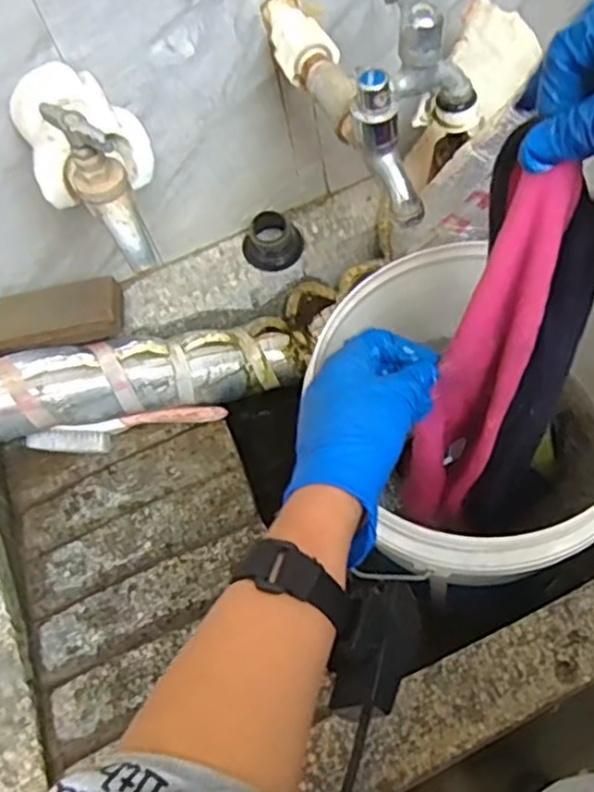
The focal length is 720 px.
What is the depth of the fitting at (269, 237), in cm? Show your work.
Edge pixels: (242, 244), (305, 244)
Real span ≈ 5.8 cm
Apparent span = 305 - 242 = 63 px
Depth = focal length · real span / apparent span = 720 · 5.8 / 63 = 66.3 cm
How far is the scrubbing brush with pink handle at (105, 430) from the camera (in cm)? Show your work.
Edge pixels: (27, 447), (227, 416)
Real span ≈ 18.6 cm
Apparent span = √((227 - 27)² + (447 - 416)²) = 202 px
Depth = focal length · real span / apparent span = 720 · 18.6 / 202 = 66.3 cm
